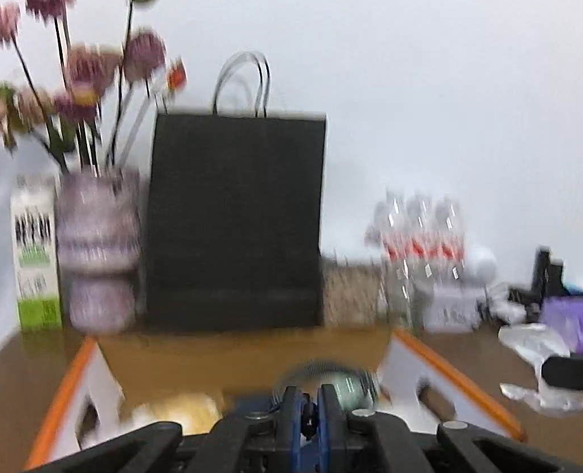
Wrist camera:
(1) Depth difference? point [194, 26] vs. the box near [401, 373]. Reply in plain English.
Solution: Subtracting the depth of the box near [401, 373] from that of point [194, 26] gives 23.2 cm.
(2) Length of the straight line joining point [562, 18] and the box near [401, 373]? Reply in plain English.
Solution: The Euclidean distance from point [562, 18] to the box near [401, 373] measures 96.1 cm.
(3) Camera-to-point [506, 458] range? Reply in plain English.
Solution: Judging by eye, point [506, 458] is 7.3 cm from the camera.
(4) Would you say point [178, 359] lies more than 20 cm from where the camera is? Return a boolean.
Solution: True
